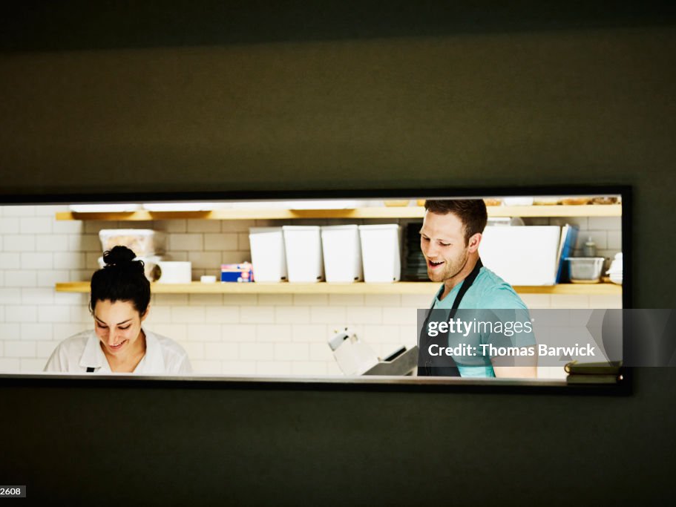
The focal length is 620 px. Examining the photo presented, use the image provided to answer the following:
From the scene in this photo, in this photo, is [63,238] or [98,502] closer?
[98,502]

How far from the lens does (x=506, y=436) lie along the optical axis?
1929 mm

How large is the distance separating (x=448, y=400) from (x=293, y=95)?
1091 mm

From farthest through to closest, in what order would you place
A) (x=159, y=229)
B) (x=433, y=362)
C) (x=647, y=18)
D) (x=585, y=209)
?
(x=159, y=229) → (x=585, y=209) → (x=433, y=362) → (x=647, y=18)

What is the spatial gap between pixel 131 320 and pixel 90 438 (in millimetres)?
829

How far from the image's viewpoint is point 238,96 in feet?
6.65

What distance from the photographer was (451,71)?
1941 mm

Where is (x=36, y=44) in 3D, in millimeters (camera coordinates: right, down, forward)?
(-1021, -706, 2110)

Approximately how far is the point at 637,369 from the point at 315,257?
1.78 metres

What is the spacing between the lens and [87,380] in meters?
2.07

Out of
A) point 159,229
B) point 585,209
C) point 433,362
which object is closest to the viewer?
point 433,362

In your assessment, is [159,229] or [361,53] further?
[159,229]

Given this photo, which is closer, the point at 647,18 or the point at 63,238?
the point at 647,18

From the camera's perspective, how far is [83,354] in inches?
110

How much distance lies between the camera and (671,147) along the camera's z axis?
1.86 m

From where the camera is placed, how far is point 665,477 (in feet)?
6.12

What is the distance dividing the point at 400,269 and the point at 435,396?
1.40 meters

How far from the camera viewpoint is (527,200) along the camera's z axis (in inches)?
122

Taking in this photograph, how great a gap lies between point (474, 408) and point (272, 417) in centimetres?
65

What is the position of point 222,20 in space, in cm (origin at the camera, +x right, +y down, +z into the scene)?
(-38, -76, 203)

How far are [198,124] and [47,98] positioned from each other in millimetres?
541

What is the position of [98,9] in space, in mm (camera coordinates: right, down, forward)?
(-803, -818, 2085)

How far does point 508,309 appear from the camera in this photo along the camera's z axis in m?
2.25
